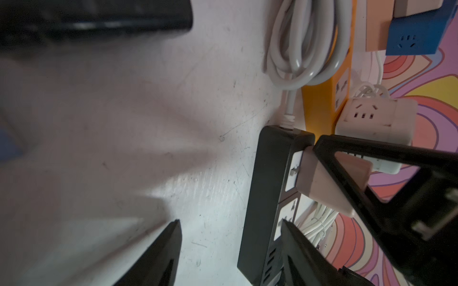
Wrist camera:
Does the extended centerline of the gripper come within 0.05 meters of the pink plug at x=319, y=183? Return a boolean. Answer: false
What is the depth gap between the gripper fingertips and the pink plug at x=319, y=183, along the approach direction only? (Unit: meters) A rough figure will do. Number only. Answer: 0.04
